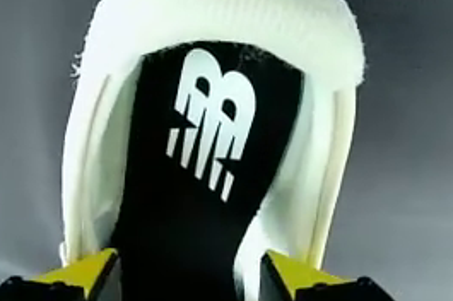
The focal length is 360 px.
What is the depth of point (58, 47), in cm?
16.0
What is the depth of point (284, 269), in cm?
9.6
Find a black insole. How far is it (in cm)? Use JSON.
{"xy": [217, 103], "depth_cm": 12.9}
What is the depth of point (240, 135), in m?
0.131
